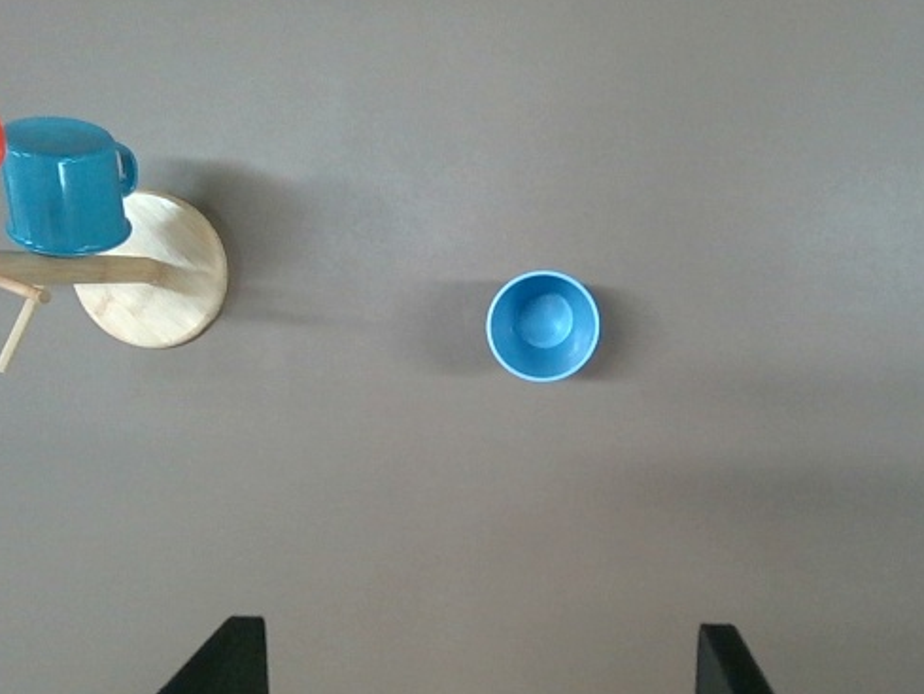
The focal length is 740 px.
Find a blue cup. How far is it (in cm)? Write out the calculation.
Position in the image: (67, 173)
Opposite edges: (70, 120), (70, 256)
Apparent size = 256 - 120 = 136 px
Actual size ≈ 8.9 cm
Distance = focal length * actual size / apparent size = 740 * 8.9 / 136 = 48.4 cm
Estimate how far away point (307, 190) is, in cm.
60.8
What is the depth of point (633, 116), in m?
0.59
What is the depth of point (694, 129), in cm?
59.2
